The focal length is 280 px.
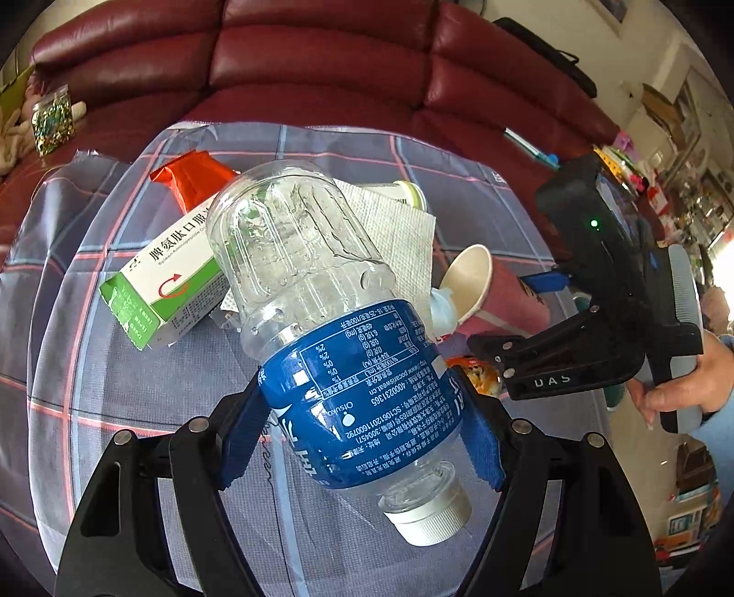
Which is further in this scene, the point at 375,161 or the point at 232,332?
the point at 375,161

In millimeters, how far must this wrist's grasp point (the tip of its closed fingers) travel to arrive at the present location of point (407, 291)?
91

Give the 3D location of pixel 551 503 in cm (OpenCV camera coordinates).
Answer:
(17.3, 18.4, 16.0)

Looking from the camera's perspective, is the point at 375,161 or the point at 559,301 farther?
the point at 375,161

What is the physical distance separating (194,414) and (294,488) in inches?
3.09

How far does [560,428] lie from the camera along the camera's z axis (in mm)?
203

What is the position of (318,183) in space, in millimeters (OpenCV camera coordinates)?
(-18, -50, 114)

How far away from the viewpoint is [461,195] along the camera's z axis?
0.356 metres

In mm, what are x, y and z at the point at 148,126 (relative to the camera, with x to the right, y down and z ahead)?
(-440, -361, 383)

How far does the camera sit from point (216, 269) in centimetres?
16.9

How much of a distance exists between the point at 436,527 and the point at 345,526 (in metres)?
0.092

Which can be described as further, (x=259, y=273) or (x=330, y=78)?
(x=330, y=78)

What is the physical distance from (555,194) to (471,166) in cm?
38.1

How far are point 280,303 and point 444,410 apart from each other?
0.209ft

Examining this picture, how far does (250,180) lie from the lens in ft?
0.347

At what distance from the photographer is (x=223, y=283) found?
6.90 inches

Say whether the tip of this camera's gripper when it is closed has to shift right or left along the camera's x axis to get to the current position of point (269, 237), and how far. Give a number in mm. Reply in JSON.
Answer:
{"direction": "left", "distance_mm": 33}

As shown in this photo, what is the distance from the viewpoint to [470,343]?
20.0cm

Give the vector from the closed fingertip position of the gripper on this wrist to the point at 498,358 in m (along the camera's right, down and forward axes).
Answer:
(0.086, 0.001, 0.027)

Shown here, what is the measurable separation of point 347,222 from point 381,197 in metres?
0.130

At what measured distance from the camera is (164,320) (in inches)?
5.51

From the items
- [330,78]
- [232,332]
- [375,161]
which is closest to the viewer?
[232,332]

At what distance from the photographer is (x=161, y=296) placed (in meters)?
0.148

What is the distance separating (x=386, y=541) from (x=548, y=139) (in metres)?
1.480

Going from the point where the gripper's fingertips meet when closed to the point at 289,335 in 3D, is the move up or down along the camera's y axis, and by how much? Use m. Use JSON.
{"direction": "up", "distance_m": 0.023}

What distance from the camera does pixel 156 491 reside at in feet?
0.173

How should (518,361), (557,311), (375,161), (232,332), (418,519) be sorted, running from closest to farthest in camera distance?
(418,519) < (518,361) < (232,332) < (557,311) < (375,161)
